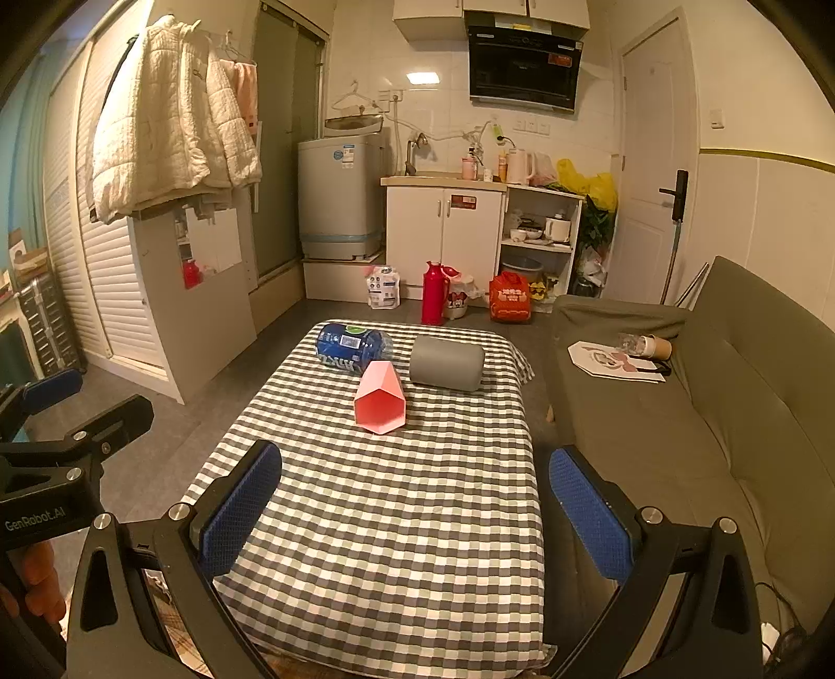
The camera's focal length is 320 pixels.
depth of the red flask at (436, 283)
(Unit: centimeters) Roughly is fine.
165
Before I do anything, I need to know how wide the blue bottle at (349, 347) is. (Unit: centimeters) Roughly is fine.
7
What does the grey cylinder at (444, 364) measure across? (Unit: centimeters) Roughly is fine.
7
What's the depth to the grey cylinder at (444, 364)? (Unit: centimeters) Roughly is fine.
45
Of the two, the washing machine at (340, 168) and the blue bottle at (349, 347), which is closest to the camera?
blue bottle
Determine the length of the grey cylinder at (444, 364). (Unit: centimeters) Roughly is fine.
10
